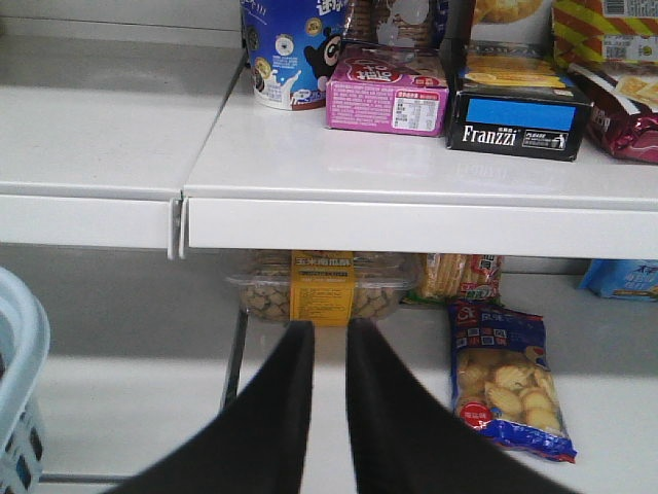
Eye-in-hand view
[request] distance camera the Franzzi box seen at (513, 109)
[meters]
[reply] 0.332
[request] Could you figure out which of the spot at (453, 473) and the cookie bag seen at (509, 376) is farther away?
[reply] cookie bag seen at (509, 376)
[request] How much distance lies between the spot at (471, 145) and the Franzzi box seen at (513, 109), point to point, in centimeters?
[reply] 3.5
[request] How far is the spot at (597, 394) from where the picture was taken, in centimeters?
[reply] 58.0
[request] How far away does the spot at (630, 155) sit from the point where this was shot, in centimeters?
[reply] 34.0
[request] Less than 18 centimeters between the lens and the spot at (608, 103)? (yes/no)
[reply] No.
